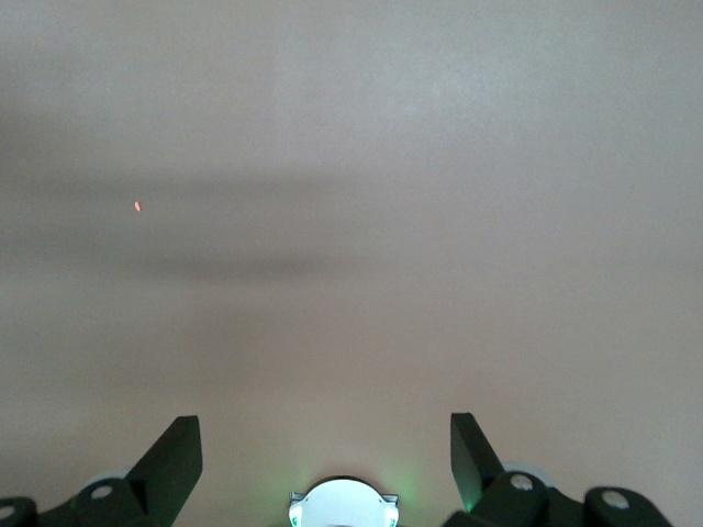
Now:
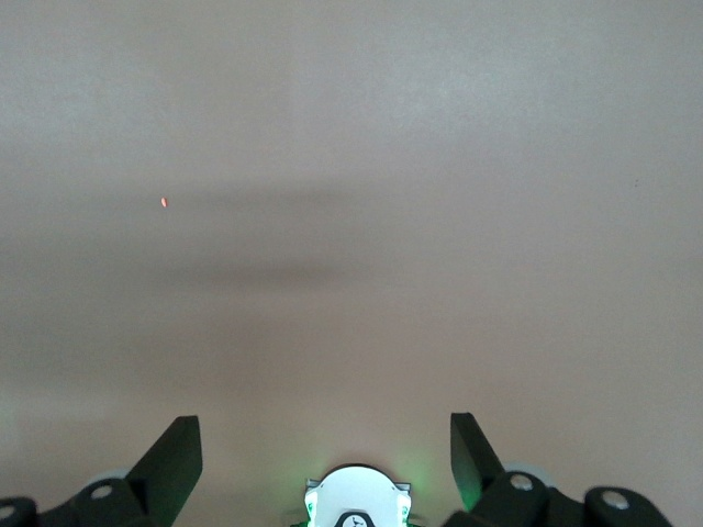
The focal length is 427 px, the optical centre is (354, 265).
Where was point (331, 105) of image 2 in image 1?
[317, 105]
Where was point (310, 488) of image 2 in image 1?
[294, 501]
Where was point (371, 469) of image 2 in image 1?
[358, 481]
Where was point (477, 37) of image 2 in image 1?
[471, 36]
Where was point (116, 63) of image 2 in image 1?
[83, 54]
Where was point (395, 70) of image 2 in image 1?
[386, 69]
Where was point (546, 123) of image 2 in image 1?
[541, 127]
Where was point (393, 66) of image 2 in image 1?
[383, 64]
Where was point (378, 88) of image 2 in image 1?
[367, 87]
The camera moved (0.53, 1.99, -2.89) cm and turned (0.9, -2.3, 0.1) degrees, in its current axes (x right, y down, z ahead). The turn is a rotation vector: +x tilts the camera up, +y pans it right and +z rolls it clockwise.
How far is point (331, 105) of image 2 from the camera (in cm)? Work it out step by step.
Match in image 1: (317, 105)
Lens distortion: small
Without the rotation = (317, 105) rotated by (-0.9, 2.3, -0.1) degrees = (334, 113)
Parallax in y = 113 - 105 = 8 px, too small to triangulate
Depth ≈ 56.7 cm
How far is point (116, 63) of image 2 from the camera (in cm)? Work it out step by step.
Match in image 1: (83, 54)
Lens distortion: small
Without the rotation = (83, 54) rotated by (-0.9, 2.3, -0.1) degrees = (108, 68)
Parallax in x = 108 - 116 = -8 px, too small to triangulate
Depth ≈ 56.5 cm
